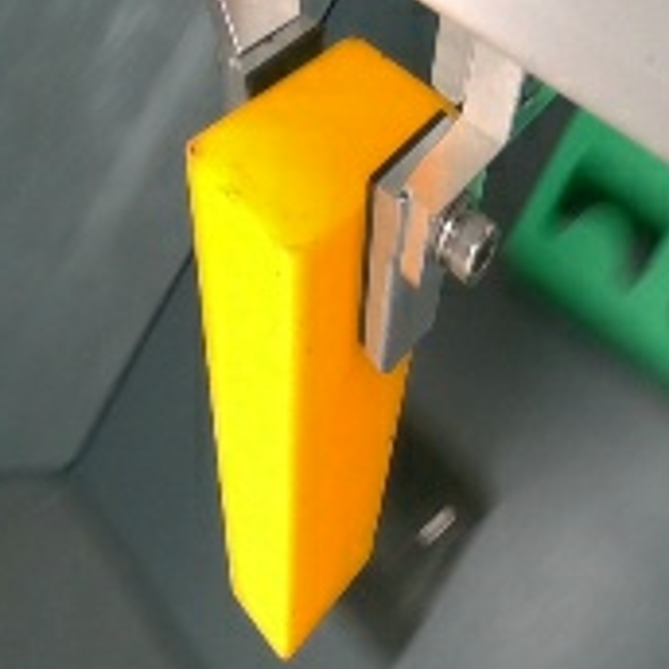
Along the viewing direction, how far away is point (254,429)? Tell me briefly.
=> It's roughly 150 mm from the lens.
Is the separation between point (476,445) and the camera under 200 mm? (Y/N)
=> N.
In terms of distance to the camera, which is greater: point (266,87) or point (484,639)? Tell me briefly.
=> Point (484,639) is the farther one.
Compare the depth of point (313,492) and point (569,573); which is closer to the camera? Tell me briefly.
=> That's point (313,492).
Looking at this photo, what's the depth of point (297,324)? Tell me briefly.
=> About 119 mm.
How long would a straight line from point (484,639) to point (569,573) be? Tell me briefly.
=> About 65 mm.
